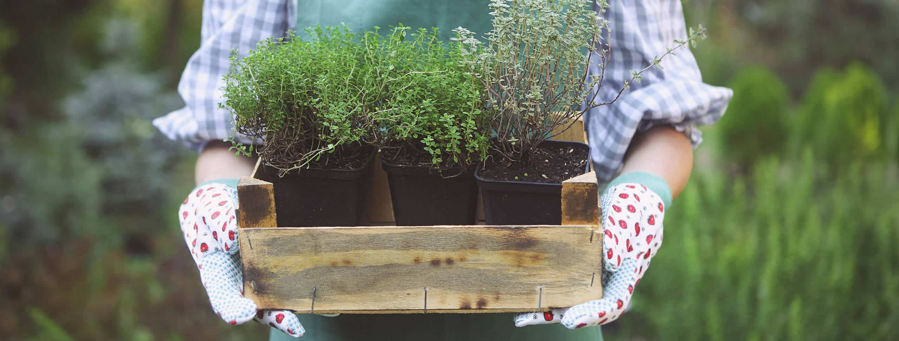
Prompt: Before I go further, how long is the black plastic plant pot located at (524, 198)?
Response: Roughly 10.0 centimetres.

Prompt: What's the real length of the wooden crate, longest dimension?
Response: Roughly 31.1 centimetres.

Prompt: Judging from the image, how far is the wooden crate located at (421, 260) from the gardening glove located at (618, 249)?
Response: Roughly 17.5 centimetres.

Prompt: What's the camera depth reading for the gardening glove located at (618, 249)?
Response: Roughly 87.3 centimetres.

